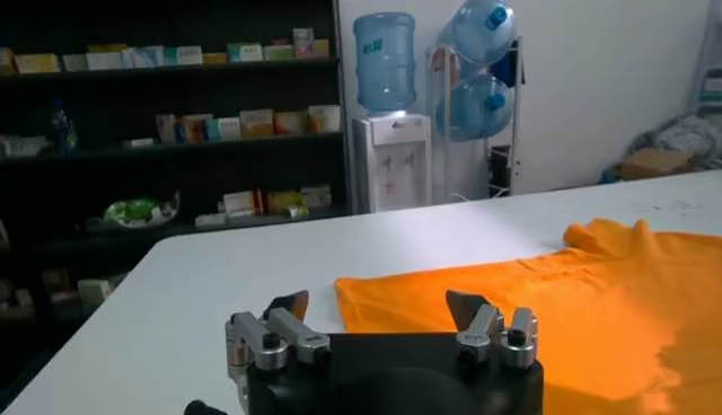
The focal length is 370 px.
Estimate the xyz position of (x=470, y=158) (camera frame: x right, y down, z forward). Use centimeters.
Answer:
(60.6, -30.4, 205.4)

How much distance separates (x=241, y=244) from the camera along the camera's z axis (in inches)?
24.02

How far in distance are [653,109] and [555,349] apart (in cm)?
253.6

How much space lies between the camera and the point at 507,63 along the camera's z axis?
1.635 meters

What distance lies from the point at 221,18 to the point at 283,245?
4.829 feet

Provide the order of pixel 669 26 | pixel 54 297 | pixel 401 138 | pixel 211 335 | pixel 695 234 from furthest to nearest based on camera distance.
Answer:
1. pixel 669 26
2. pixel 54 297
3. pixel 401 138
4. pixel 695 234
5. pixel 211 335

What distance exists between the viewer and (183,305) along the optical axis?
448mm

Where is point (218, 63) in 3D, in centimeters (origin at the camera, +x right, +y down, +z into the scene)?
(-58.2, -60.9, 150.7)

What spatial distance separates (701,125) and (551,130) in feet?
2.736

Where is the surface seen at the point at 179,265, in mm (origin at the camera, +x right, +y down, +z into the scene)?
(-269, 77, 549)

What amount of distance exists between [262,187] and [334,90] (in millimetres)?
600

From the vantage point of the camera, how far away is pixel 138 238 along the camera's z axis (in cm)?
158.7

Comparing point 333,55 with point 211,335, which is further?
point 333,55

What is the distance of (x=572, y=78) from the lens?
2040mm

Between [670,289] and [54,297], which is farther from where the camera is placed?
[54,297]

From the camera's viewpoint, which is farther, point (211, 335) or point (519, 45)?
point (519, 45)

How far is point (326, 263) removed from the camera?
525 millimetres

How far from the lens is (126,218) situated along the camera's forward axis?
1.610m

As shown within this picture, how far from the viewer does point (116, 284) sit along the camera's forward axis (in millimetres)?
1792

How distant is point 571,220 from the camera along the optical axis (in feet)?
1.999

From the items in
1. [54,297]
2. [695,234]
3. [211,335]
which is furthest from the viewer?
[54,297]

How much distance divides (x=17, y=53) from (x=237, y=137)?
947mm

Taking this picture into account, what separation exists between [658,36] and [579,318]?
2.462m
